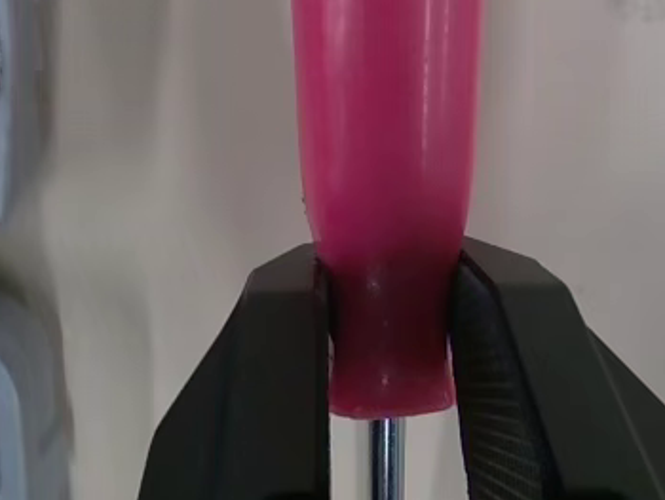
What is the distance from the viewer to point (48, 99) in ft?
0.390

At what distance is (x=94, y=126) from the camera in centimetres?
12.0

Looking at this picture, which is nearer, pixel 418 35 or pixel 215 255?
pixel 418 35

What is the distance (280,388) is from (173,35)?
70 mm

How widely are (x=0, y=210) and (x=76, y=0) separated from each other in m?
0.035

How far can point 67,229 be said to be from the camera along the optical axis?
0.125m

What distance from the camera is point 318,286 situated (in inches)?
3.34

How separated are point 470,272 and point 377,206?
0.046ft

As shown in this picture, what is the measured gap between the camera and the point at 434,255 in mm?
91

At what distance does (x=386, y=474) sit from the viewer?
10.7 cm

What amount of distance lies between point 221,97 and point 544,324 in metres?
0.065

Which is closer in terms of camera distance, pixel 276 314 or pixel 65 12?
pixel 276 314

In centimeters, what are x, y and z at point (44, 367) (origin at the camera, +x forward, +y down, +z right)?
(12.8, 2.0, -4.9)

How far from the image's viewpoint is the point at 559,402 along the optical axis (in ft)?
0.219

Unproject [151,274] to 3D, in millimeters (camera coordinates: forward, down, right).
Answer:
(128, 4, -31)

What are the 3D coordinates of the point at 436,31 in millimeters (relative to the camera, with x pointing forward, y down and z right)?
(81, -24, 11)

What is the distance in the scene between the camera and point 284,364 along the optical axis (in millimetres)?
70

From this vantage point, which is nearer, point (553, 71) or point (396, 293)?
point (396, 293)

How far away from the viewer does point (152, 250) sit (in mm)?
127

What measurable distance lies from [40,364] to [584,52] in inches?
4.00

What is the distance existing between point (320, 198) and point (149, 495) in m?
0.040
